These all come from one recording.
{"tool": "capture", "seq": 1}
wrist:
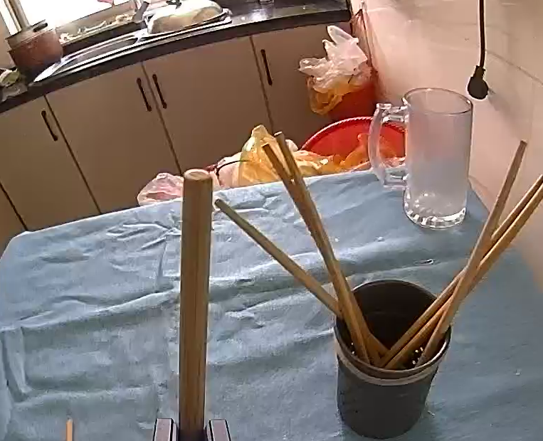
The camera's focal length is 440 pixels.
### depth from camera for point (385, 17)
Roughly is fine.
about 103 centimetres

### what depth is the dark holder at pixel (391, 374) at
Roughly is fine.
about 25 centimetres

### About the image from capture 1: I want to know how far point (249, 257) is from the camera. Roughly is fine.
about 50 centimetres

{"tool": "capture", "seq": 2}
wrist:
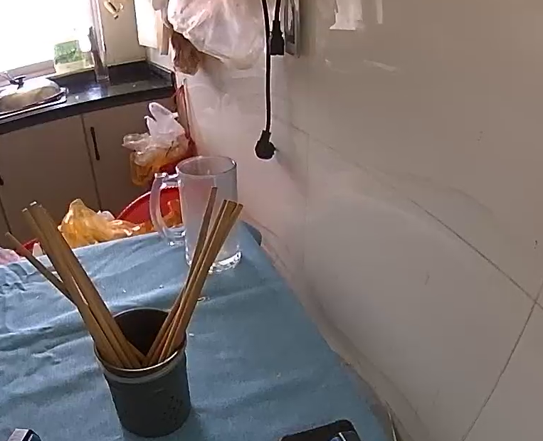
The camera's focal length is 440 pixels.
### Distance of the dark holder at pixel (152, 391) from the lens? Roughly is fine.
about 33 centimetres

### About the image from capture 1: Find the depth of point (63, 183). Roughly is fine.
about 158 centimetres

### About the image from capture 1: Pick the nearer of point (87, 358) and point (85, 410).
point (85, 410)

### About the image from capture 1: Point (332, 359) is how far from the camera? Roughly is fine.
about 38 centimetres

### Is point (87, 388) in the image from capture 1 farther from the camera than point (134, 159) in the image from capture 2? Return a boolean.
false

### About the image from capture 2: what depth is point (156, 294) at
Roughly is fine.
about 56 centimetres

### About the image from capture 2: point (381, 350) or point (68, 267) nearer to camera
point (68, 267)

